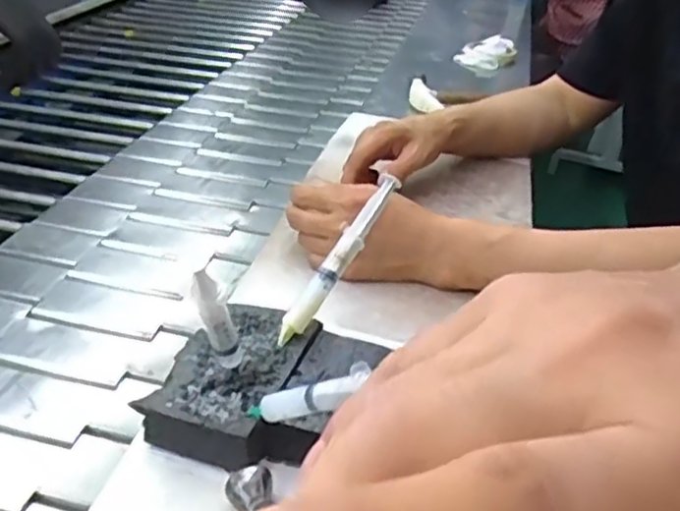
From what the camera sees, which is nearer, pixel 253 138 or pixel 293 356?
pixel 293 356

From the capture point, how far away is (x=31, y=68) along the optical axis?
117.0 centimetres

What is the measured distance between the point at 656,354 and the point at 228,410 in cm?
34.2

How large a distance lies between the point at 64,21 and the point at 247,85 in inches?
21.21

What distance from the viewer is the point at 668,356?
0.130 m

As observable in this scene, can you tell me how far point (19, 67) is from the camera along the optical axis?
1.150m

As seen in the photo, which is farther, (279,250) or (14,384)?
(279,250)

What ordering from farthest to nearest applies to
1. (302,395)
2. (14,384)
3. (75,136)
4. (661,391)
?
(75,136)
(14,384)
(302,395)
(661,391)

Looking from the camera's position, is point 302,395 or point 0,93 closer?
point 302,395

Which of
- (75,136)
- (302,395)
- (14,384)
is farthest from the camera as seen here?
(75,136)

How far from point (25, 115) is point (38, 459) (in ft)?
2.378

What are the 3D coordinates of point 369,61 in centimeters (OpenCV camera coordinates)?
(5.9, -38.3, 135.0)

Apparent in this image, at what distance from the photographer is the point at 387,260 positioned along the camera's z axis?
599 millimetres

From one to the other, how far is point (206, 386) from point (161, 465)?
0.056 m

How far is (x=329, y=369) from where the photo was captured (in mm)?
470

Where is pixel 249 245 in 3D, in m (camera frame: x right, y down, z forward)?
(-0.102, -0.012, 0.765)

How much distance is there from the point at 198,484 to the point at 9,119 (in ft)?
2.678

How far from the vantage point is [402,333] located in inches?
21.90

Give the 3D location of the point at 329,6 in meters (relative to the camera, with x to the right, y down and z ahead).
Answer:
(-0.034, -0.824, 2.263)

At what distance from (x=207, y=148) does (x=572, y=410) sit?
0.902 m

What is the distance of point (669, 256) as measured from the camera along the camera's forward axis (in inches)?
22.16

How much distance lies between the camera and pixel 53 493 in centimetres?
47.3

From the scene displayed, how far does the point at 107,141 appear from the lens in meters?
0.982
